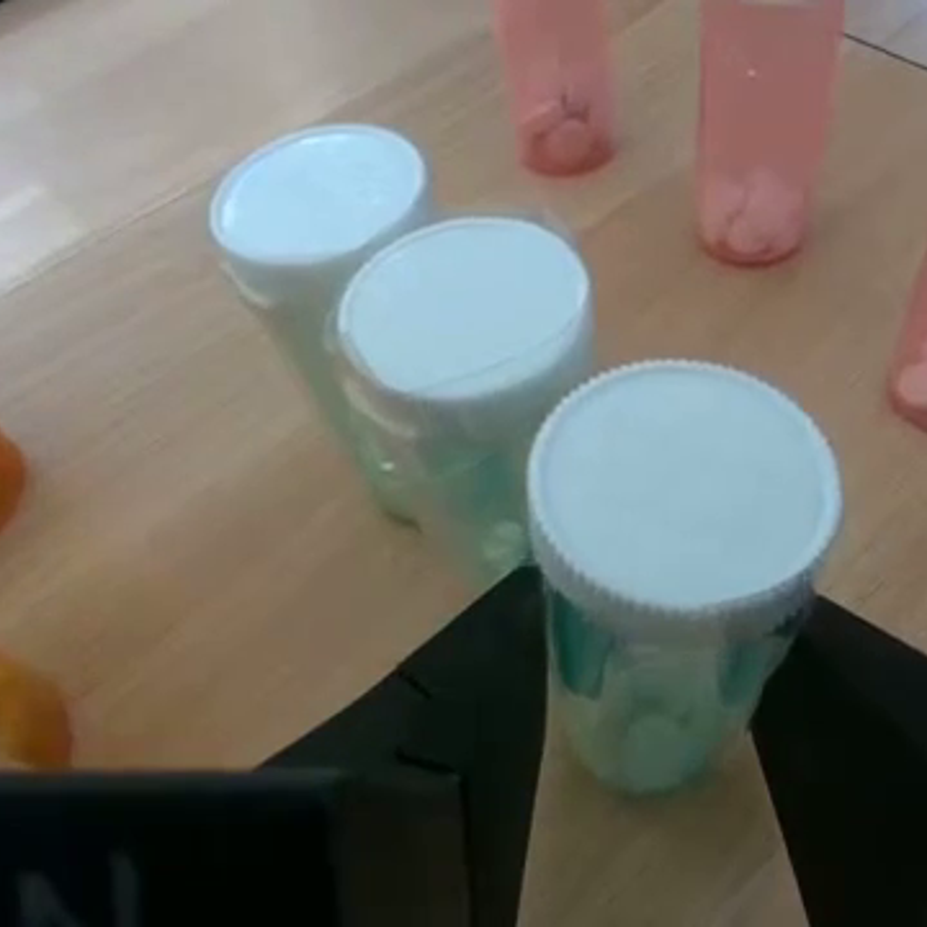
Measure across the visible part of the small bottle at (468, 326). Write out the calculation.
Physical span ≈ 3.2 cm
Opposite edges: (412, 493), (505, 220)
Span in the image = √((505 - 412)² + (493 - 220)²) = 288 px
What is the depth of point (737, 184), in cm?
15.9
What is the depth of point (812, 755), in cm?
8.0
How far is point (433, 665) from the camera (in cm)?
7.7
